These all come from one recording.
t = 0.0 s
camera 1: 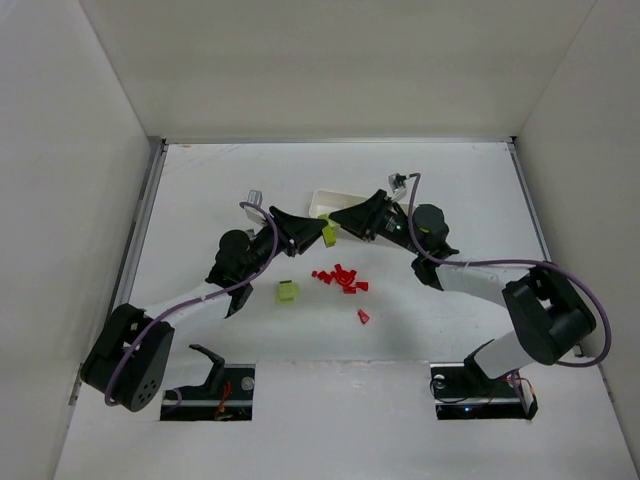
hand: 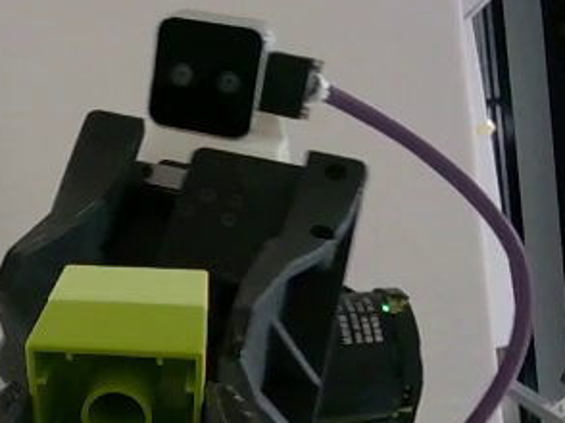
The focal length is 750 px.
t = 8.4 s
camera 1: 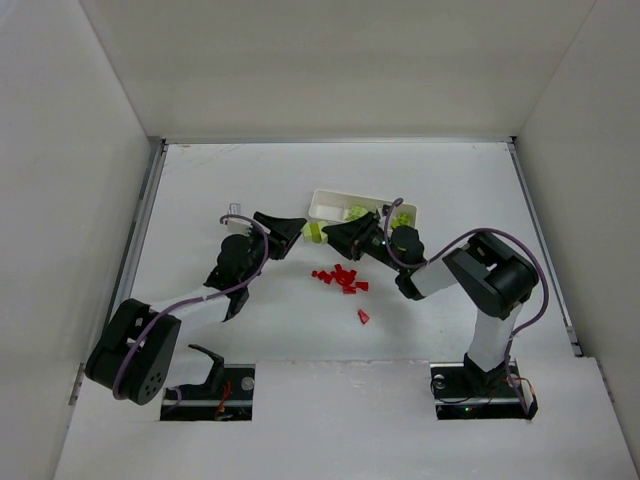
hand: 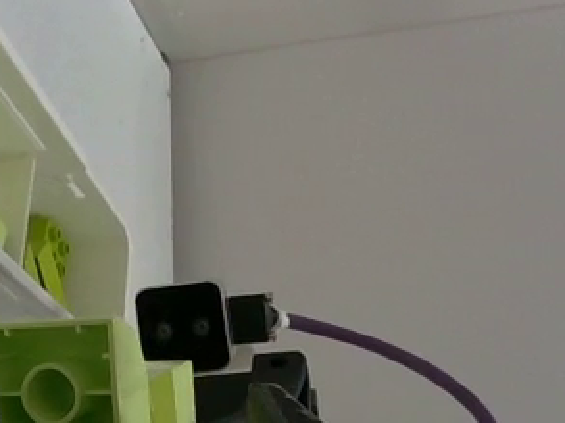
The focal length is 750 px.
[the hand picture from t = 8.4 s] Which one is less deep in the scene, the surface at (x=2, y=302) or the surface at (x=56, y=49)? The surface at (x=2, y=302).
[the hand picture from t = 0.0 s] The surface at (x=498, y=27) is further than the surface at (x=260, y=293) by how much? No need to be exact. 359 cm.
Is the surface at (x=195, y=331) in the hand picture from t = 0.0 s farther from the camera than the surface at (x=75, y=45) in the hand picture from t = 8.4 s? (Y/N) N.
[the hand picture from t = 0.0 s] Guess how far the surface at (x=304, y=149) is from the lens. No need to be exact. 79 cm.
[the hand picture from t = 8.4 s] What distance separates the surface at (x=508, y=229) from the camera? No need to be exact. 83 cm.
